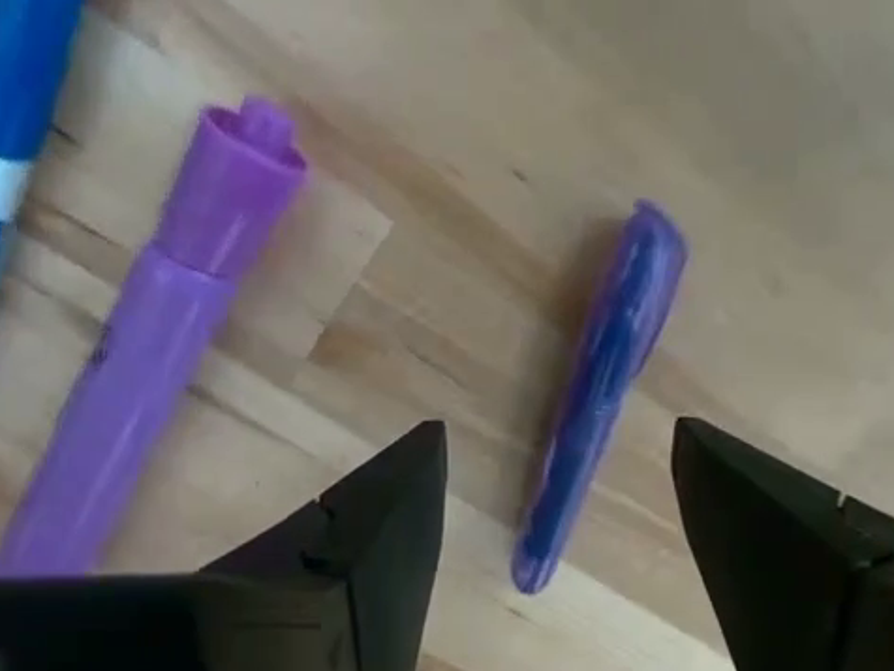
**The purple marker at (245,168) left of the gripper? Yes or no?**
Yes.

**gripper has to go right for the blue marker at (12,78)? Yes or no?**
No.

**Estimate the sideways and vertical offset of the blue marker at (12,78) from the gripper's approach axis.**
Move 9.2 cm left and 6.1 cm up.

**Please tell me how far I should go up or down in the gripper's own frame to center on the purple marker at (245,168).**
Move 4.6 cm up.

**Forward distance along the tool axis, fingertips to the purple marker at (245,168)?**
Around 1.0 cm forward.

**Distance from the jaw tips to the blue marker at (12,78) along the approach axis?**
Looks like 1.1 cm.

